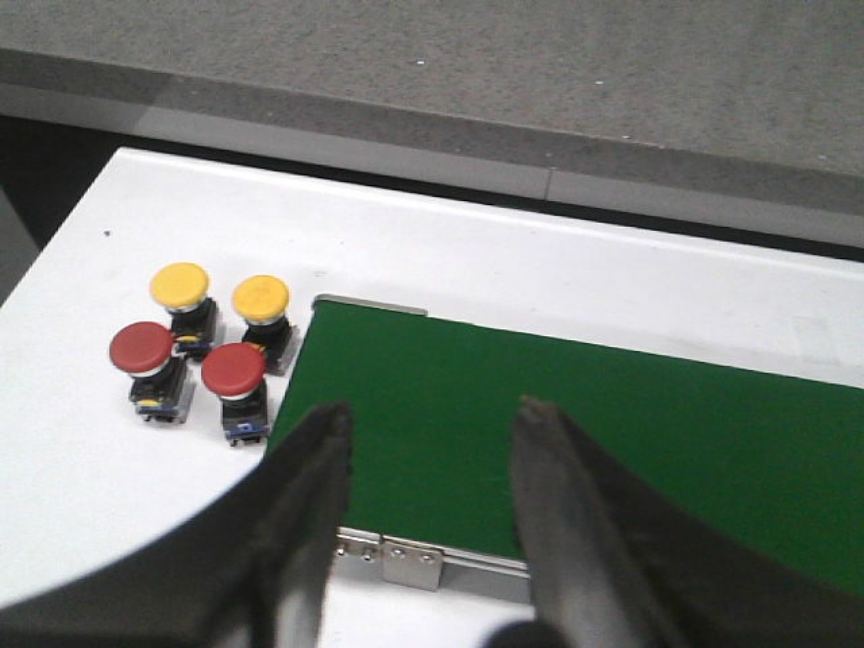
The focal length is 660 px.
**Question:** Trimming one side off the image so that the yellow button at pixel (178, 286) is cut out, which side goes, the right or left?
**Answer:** left

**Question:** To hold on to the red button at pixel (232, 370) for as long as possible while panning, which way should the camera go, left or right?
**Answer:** left

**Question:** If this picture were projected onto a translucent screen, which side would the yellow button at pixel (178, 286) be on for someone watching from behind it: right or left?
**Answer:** right

